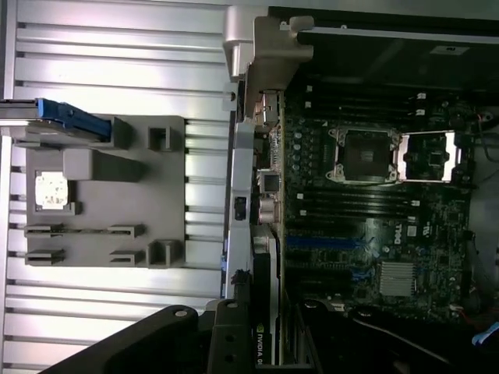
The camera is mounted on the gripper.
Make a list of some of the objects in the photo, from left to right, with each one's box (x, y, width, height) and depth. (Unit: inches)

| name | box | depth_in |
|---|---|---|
| green computer motherboard | [281, 79, 195, 243] | 15.8 |
| silver heat sink | [380, 261, 35, 36] | 15.7 |

